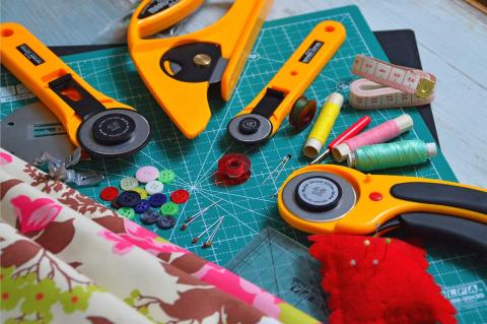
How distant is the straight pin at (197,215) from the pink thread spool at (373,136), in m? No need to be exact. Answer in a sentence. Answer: Going straight from the pink thread spool at (373,136) to the straight pin at (197,215) covers 0.13 metres.
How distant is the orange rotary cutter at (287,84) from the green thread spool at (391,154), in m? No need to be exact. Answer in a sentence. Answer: Going straight from the green thread spool at (391,154) to the orange rotary cutter at (287,84) covers 0.10 metres.
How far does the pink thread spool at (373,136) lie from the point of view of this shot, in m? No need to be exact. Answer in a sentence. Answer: The depth of the pink thread spool at (373,136) is 0.74 metres.
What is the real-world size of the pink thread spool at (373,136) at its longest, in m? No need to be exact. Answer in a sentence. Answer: End to end, the pink thread spool at (373,136) spans about 0.06 metres.
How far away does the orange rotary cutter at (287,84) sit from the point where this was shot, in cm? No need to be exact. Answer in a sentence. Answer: Looking through the camera, the orange rotary cutter at (287,84) is about 78 centimetres away.
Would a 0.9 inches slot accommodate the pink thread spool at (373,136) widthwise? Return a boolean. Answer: true
